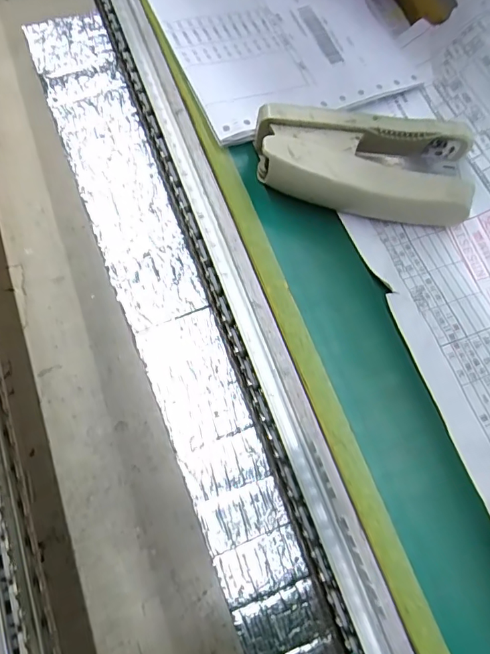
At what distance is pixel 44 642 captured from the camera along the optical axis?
22.1cm

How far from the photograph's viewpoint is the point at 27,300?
0.361 meters

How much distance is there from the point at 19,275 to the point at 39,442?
0.134 m

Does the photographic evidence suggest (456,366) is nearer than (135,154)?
Yes

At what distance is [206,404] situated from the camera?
33.1 cm

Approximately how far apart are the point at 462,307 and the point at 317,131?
0.395ft

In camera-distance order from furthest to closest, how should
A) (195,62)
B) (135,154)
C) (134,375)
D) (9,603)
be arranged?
(135,154) > (134,375) > (195,62) > (9,603)

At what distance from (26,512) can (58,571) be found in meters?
0.082

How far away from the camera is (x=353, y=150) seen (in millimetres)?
247

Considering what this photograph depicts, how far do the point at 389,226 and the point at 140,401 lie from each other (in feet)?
0.684

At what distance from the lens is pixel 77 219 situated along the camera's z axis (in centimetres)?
38.0

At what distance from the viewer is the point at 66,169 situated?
15.55 inches

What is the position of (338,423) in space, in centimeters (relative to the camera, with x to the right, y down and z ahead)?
(4.4, 4.5, 21.8)

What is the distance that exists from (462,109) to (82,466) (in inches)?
13.18

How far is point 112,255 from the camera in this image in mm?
366

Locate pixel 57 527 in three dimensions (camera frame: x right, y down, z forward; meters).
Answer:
(-0.123, 0.132, 0.306)

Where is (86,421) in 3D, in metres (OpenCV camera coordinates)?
(-0.114, 0.067, 0.333)

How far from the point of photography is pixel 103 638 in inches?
11.28

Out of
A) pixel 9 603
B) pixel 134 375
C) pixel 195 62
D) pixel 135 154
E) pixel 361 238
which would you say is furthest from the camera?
pixel 135 154

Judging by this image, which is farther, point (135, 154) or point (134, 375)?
point (135, 154)

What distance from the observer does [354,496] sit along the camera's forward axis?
0.201 m
